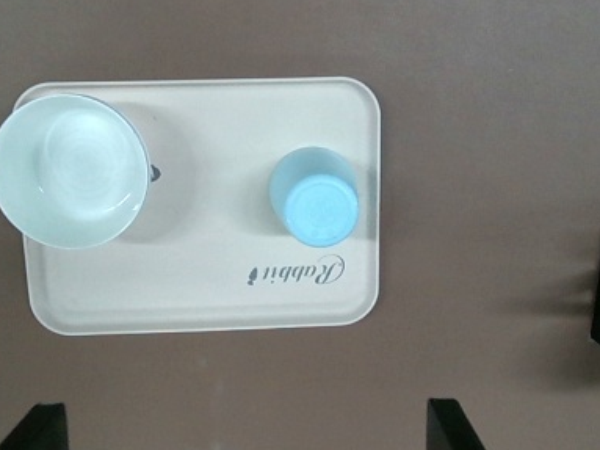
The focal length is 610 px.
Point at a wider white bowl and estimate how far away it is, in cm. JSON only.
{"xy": [68, 171], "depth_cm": 49.8}
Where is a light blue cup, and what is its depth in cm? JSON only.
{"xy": [315, 196], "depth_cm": 44.2}
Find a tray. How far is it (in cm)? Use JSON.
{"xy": [207, 287], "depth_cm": 53.9}
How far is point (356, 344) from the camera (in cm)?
55.8
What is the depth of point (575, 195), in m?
0.54
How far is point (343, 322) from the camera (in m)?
0.55
